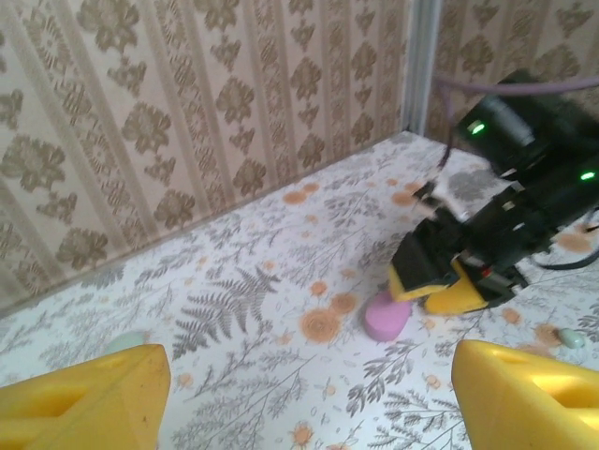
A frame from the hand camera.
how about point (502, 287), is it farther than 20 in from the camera No.
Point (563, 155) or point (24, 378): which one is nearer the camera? Point (563, 155).
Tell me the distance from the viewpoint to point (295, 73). Around 24.2 in.
